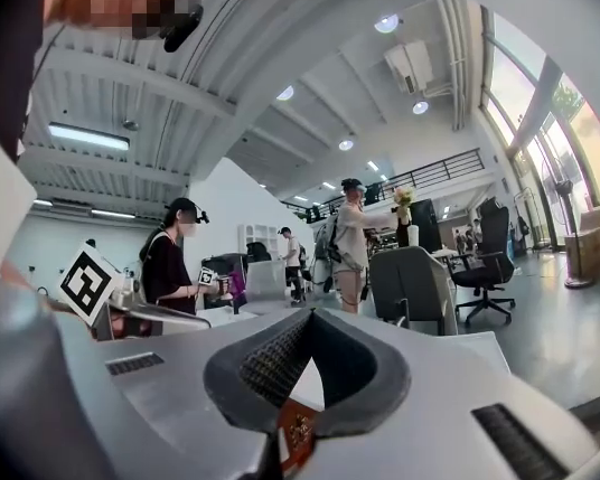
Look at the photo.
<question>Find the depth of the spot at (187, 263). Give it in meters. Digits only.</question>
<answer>2.392</answer>
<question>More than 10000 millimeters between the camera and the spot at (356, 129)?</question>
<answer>no</answer>
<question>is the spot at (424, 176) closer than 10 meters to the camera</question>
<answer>yes</answer>
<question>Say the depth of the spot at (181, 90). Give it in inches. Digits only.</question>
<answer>43.2</answer>
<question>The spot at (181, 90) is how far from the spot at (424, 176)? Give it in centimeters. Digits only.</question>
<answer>673.0</answer>
